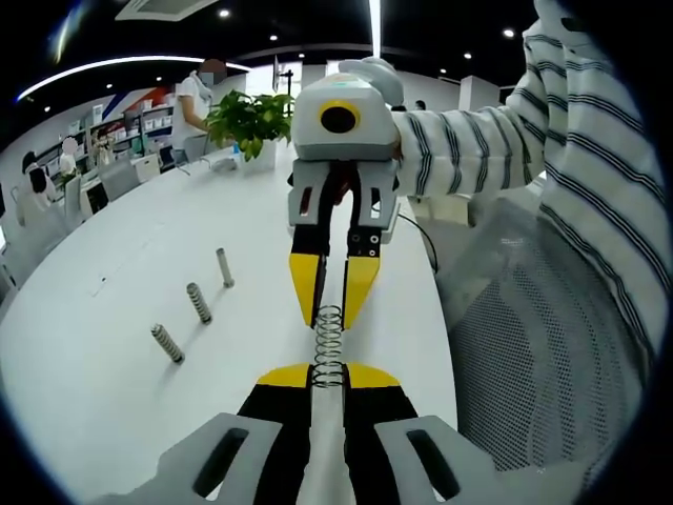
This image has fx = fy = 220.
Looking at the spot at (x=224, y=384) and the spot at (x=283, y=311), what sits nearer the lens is the spot at (x=224, y=384).
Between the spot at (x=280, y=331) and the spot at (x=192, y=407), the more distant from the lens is the spot at (x=280, y=331).
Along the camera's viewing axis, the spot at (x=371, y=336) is 9.5 in out.
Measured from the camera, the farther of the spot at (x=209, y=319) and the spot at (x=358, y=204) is the spot at (x=209, y=319).
